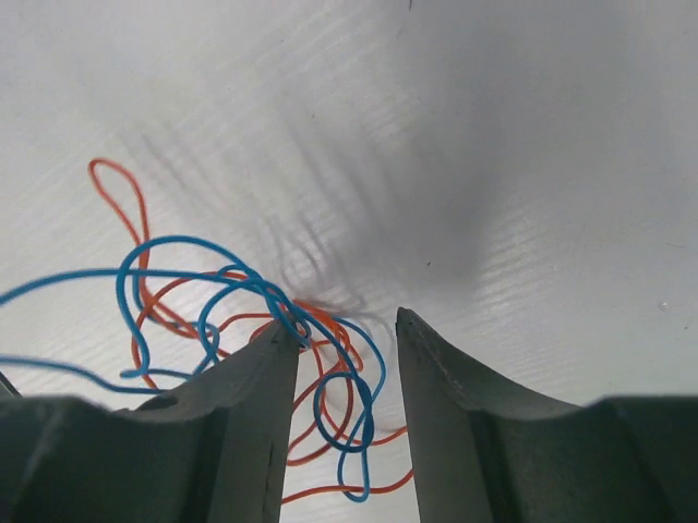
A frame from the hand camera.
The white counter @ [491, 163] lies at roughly 14 centimeters from the camera.
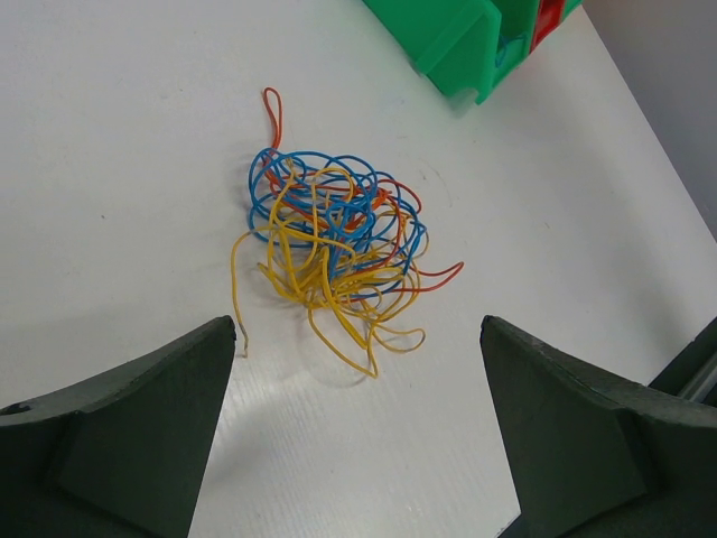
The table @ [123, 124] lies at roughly 22 centimeters from the camera.
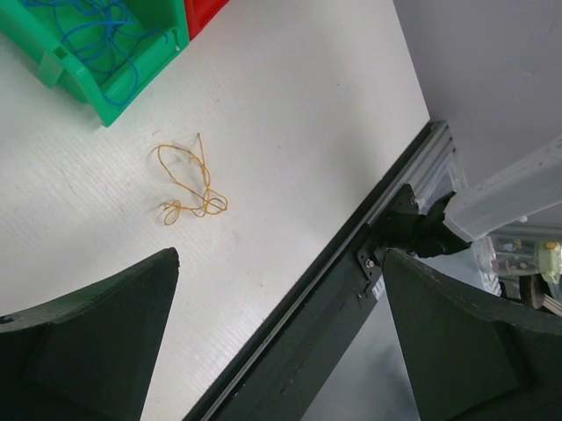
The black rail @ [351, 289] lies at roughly 56 centimeters from the camera.
